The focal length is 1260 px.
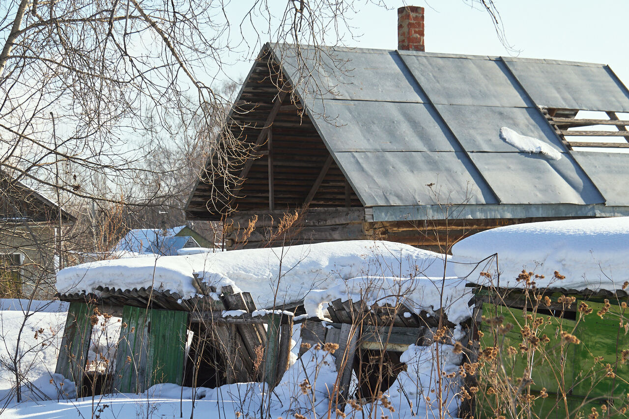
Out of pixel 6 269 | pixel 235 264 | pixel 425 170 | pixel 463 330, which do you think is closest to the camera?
pixel 463 330

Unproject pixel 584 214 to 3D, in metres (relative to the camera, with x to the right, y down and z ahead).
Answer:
(4.08, 0.07, 19.11)

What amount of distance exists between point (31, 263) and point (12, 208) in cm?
105

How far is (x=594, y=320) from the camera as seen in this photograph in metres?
8.60

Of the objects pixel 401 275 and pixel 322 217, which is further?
pixel 322 217

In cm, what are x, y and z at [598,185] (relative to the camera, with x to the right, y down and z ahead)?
(444, -38, 1970)

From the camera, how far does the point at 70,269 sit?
1584 cm

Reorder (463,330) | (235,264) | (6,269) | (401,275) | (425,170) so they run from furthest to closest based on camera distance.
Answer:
(6,269)
(425,170)
(235,264)
(401,275)
(463,330)

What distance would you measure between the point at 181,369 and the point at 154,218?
1510 centimetres

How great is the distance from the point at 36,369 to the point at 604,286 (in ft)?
35.1

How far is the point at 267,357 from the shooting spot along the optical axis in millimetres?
12227

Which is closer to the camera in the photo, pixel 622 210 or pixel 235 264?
pixel 235 264

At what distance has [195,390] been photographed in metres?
11.1

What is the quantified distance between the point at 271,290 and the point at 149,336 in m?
1.71

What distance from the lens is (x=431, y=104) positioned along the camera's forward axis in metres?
21.1

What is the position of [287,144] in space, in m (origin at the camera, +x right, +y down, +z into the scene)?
(-0.53, -1.26, 24.48)

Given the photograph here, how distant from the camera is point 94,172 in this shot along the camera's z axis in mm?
18969

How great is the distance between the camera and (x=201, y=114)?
1389 centimetres

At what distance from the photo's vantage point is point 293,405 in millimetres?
10641

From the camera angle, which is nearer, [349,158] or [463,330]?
[463,330]

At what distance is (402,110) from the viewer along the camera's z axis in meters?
20.5

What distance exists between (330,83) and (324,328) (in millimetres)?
9490

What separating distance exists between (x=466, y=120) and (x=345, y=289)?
9.70m
